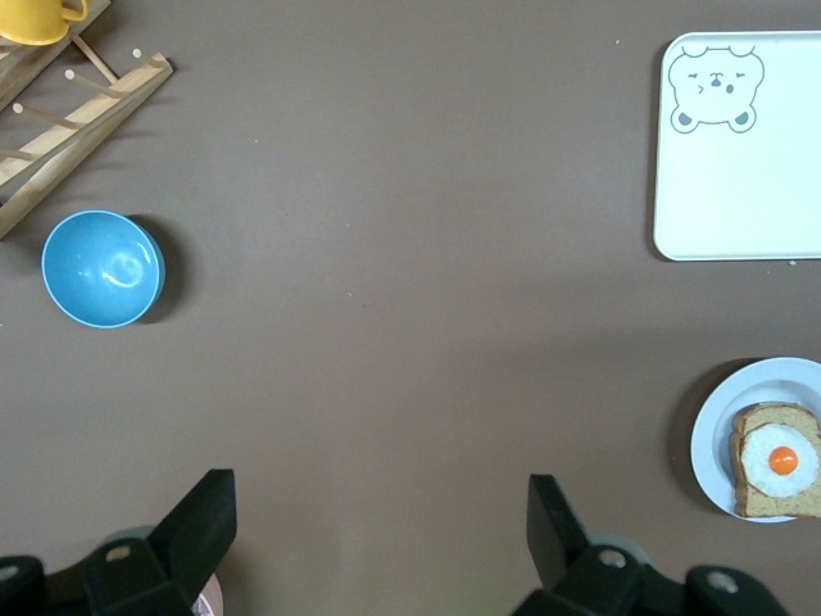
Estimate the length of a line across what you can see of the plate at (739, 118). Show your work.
Physical size ≈ 27.0 cm
Edge pixels: (736, 32), (736, 259)
Size in pixels = 259 − 32 = 227 px
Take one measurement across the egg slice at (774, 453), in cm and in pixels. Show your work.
Physical size ≈ 8.9 cm
Edge pixels: (761, 426), (795, 494)
Size in pixels = √((795 − 761)² + (494 − 426)²) = 76 px
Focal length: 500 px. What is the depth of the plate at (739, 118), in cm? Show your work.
Depth = focal length × physical size / size in pixels = 500 × 27.0 / 227 = 59.5 cm
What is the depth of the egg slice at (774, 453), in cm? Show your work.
Depth = focal length × physical size / size in pixels = 500 × 8.9 / 76 = 58.6 cm
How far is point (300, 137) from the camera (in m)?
0.599
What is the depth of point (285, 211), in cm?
61.1
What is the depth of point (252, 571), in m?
0.674
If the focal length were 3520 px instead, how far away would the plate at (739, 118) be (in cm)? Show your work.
Depth = focal length × physical size / size in pixels = 3520 × 27.0 / 227 = 418.7 cm
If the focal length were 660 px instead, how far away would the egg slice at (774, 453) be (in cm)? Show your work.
Depth = focal length × physical size / size in pixels = 660 × 8.9 / 76 = 77.3 cm
